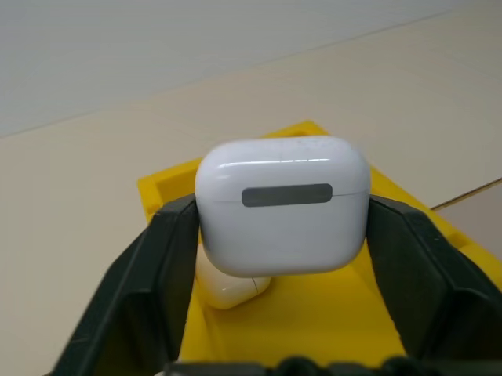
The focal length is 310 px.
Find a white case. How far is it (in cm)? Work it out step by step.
Pixel: (283, 201)
Opposite edges: (198, 211), (368, 202)
Apparent span = sqrt((368 - 198)**2 + (211 - 202)**2) = 170 px
True span ~ 4.9 cm
Distance from the camera = focal length * true span / apparent span = 310 * 4.9 / 170 = 8.9 cm
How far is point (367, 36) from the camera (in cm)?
57.3
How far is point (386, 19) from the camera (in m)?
0.55
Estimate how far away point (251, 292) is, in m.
0.17
